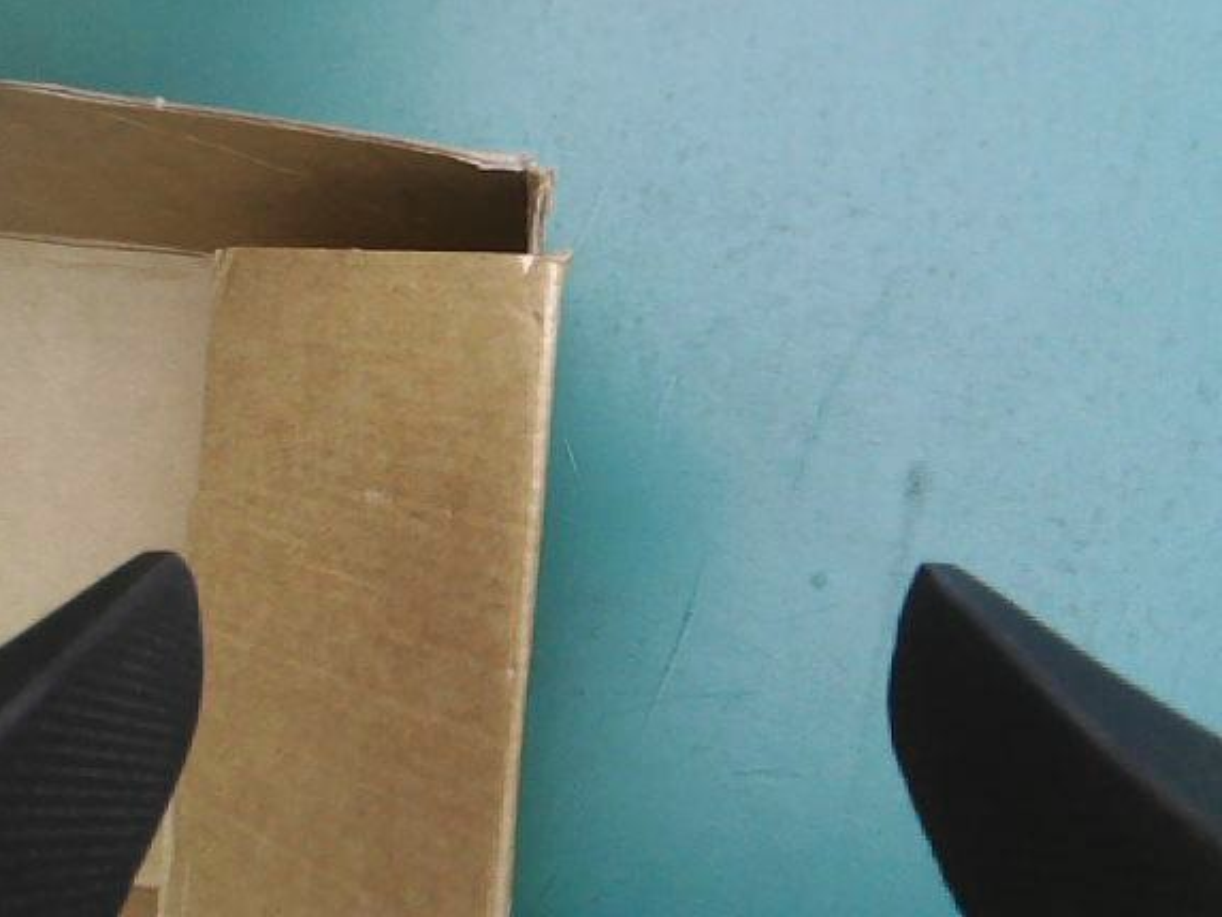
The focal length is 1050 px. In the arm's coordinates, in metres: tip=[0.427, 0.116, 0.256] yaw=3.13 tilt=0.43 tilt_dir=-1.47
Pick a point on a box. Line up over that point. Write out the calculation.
Box: pixel (158, 361)
Spot straight below the gripper: (570, 510)
Error right in the image ≈ -0.117 m
Error up in the image ≈ 0.040 m
Image right, in the arm's axes = (cos(yaw), sin(yaw)) = (cos(3.13), sin(3.13)) = (-1.000, 0.012)
Image up, in the arm's axes = (-sin(yaw), cos(yaw)) = (-0.012, -1.000)
Move = error right × image right + error up × image up = -0.117 × (-1.000, 0.012) + 0.040 × (-0.012, -1.000) = (0.117, -0.041) m
Target = tip + move = (0.427, 0.116) + (0.117, -0.041) = (0.544, 0.075) m
Distance to move = √(0.117² + (-0.041)²) = 0.124 m
Lined up before the move (within 0.02 m)? 0.124 ≥ 0.02, so no
